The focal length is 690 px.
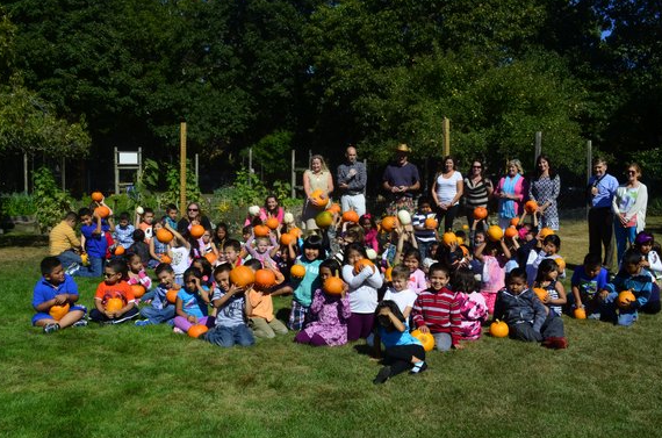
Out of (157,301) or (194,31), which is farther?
(194,31)

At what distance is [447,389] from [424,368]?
0.55m

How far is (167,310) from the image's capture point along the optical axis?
29.0 ft

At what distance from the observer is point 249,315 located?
7979 mm

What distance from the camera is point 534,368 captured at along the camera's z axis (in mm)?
6713

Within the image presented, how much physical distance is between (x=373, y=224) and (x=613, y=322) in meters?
3.75

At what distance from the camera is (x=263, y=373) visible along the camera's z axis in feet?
21.6

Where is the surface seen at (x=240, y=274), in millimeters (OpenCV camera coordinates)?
(-1014, 628, 7841)

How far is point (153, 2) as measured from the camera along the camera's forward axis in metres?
46.8

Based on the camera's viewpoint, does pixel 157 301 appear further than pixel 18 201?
No

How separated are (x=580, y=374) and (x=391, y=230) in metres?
4.40

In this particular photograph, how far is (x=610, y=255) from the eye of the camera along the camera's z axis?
1171cm

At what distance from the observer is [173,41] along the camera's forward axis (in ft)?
142

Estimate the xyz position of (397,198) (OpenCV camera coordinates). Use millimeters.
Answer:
(1152, -360, 11964)

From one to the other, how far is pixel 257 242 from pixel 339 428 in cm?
519

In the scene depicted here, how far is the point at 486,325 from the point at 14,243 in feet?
42.5

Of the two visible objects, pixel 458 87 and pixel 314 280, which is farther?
pixel 458 87

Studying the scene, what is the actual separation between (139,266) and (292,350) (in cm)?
406

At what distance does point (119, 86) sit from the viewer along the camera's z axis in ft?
127

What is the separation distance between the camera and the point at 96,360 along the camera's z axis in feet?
22.9

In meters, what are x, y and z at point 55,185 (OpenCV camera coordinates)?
(-6.94, -0.85, 17.55)

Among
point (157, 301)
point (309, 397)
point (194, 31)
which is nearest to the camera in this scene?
point (309, 397)

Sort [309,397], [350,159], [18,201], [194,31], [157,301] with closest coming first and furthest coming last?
[309,397]
[157,301]
[350,159]
[18,201]
[194,31]
